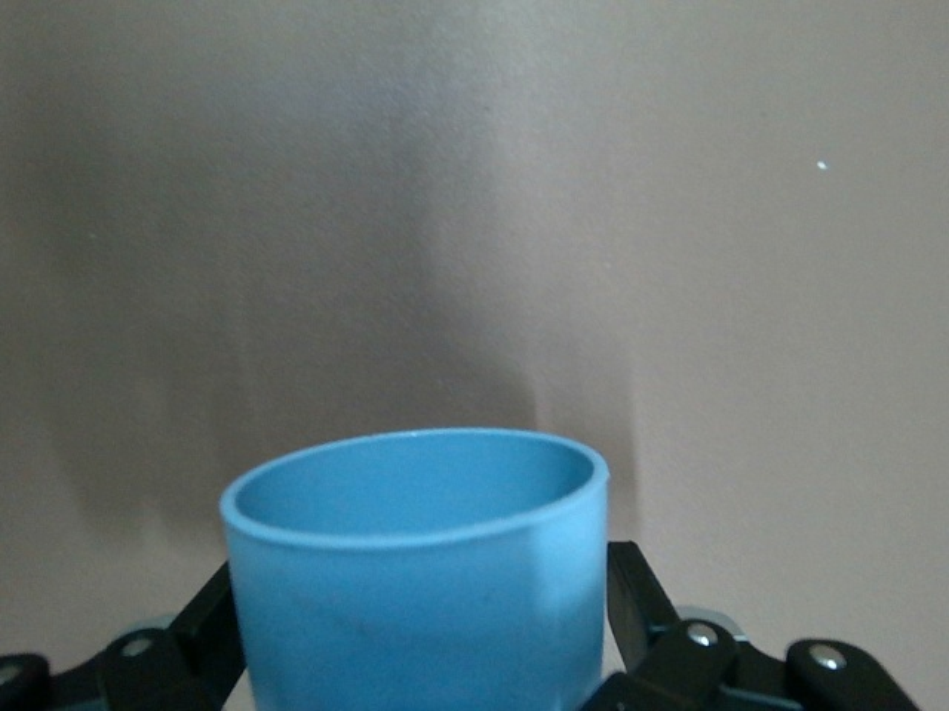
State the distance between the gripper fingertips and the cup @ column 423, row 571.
7.7 centimetres, roughly.
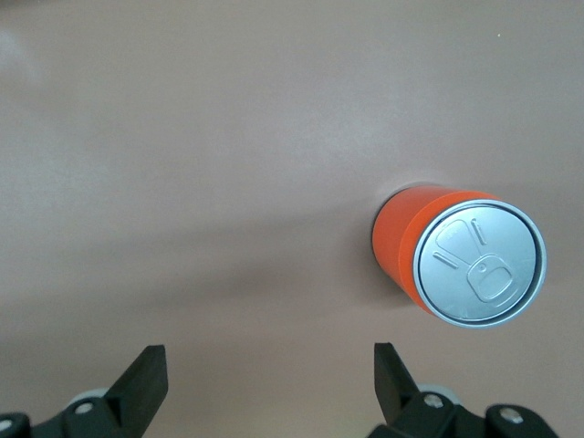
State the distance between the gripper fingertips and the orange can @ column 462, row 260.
34.7 centimetres, roughly.
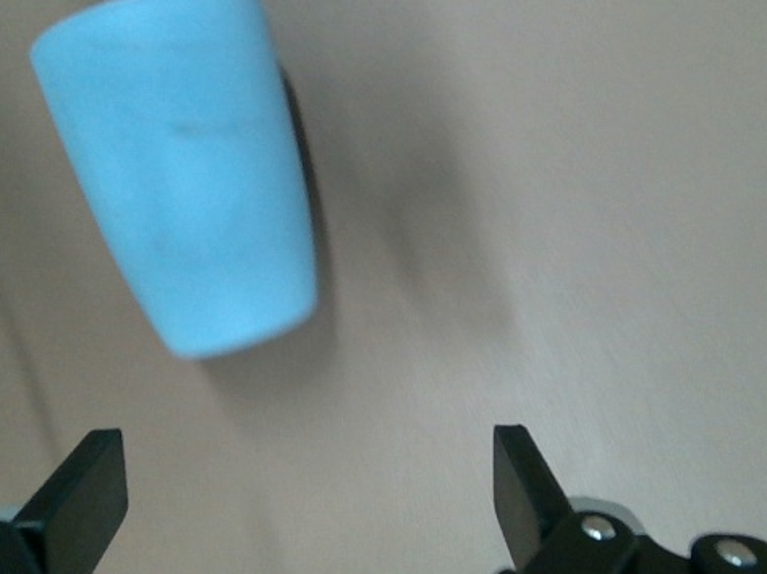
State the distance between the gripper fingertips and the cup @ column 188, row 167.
8.2 centimetres, roughly.
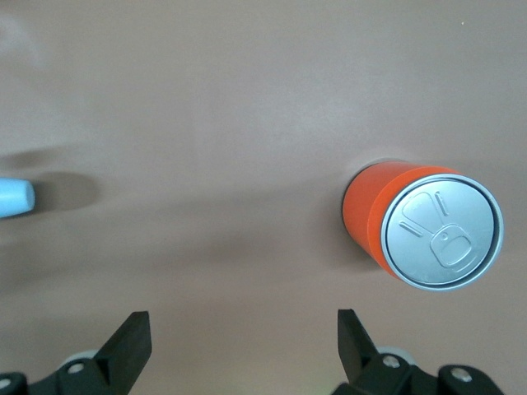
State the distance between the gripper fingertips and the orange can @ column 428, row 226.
35.2 centimetres, roughly.
